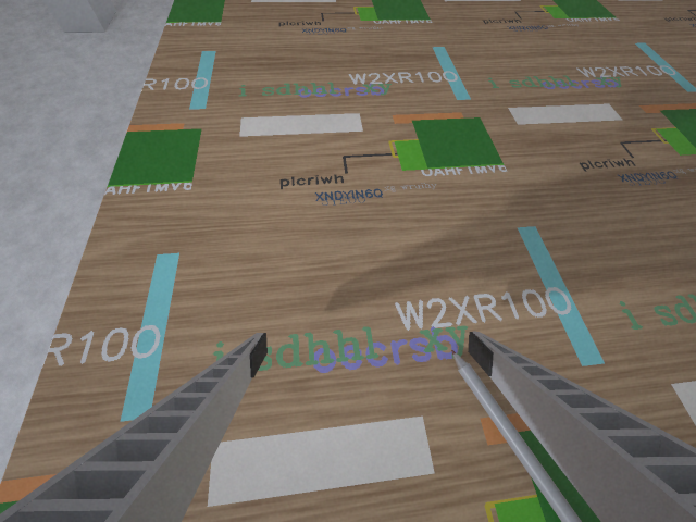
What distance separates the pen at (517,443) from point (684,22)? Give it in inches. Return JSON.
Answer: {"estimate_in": 22.3}
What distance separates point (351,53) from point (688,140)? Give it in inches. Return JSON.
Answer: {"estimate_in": 12.5}
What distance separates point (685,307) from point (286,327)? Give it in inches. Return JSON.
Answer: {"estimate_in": 9.5}
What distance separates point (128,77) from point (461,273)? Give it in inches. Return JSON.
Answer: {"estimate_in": 66.8}
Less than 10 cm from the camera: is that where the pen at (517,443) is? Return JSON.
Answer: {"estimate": false}
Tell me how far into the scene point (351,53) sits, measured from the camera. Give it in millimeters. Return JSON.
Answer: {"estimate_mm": 317}
